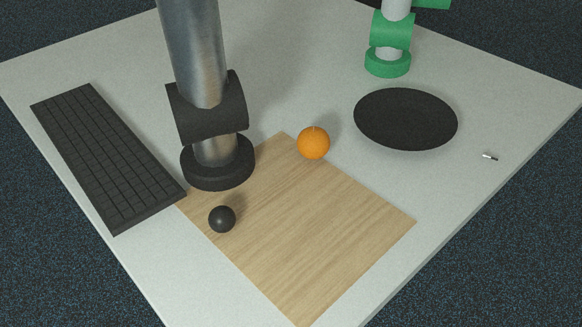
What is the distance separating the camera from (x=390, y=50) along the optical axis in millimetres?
921

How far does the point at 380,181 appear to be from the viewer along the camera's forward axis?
72.7cm

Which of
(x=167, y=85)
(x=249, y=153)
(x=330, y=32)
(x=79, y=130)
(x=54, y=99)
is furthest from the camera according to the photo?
(x=330, y=32)

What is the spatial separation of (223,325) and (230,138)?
0.287 meters

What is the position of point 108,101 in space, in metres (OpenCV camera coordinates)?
(-0.398, -0.135, 0.918)

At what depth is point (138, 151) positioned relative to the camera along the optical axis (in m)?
0.772

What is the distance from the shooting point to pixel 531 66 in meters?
2.164

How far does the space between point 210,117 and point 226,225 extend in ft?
0.532

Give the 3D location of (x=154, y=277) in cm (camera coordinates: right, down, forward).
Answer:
(-19.5, 16.4, 60.6)

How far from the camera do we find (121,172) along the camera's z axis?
0.734m

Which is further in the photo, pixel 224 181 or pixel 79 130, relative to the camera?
pixel 79 130

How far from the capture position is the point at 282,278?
23.47 inches

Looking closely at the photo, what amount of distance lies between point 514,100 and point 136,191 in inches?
30.11

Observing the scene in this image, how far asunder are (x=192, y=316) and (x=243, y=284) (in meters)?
0.079

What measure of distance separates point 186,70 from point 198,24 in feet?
0.240

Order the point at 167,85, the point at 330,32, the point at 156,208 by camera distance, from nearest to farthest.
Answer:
the point at 167,85
the point at 156,208
the point at 330,32

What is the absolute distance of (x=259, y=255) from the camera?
62.5 cm

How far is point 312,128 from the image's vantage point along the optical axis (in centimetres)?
74.5

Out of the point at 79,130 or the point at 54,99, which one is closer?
the point at 79,130

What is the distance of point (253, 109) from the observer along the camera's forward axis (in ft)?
2.893

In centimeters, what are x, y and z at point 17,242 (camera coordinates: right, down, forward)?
(-95.0, 27.4, 146.8)

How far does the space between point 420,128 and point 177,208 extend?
1.568ft
